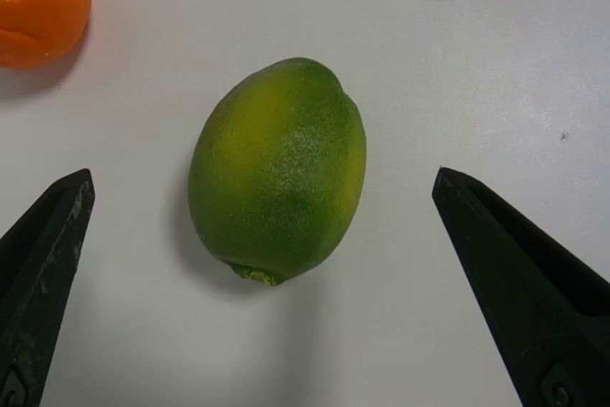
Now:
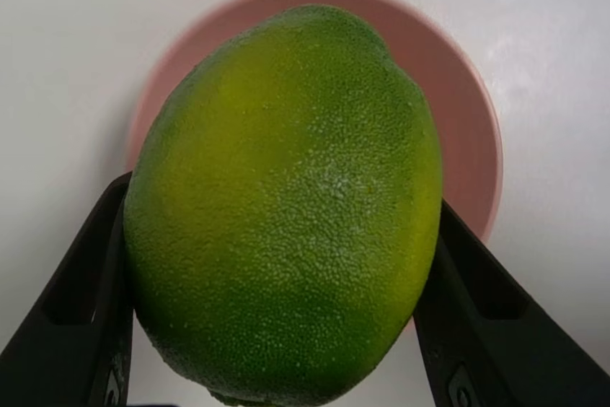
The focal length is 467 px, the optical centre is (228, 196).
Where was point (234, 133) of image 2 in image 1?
moved
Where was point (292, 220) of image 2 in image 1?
moved
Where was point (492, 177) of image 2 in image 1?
out of view
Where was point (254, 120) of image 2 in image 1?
moved
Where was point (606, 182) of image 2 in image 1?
out of view
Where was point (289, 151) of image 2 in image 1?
moved
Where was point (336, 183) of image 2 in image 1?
moved
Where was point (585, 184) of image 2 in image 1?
out of view
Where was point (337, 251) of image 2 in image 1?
moved
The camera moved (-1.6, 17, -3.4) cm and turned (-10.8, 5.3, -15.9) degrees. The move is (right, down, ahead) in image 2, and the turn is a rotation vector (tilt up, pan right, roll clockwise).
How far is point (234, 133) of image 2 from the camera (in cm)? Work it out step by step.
In image 1: it moved, so can't triangulate
Depth ~ 8.7 cm
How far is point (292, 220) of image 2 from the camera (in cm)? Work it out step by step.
In image 1: it moved, so can't triangulate
Depth ~ 8.1 cm
